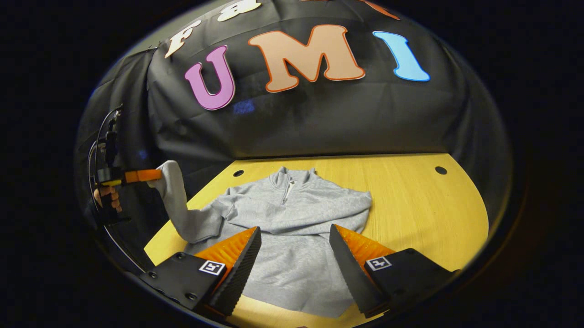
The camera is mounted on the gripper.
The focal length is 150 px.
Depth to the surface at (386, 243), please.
Roughly 0.213 m.
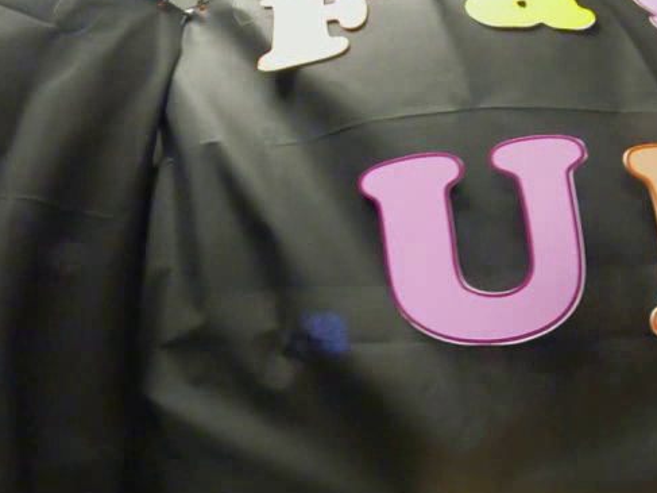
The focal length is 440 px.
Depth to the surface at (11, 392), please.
Roughly 0.376 m.
